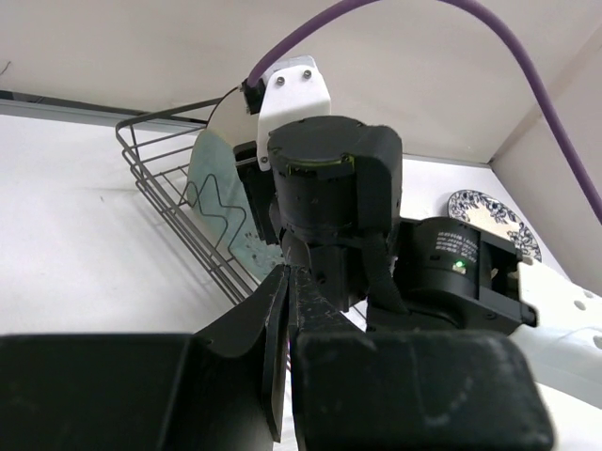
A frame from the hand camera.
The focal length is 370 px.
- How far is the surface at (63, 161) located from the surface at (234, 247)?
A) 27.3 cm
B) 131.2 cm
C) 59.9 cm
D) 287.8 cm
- A
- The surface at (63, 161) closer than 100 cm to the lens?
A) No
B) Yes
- B
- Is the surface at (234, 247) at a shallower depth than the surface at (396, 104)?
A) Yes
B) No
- A
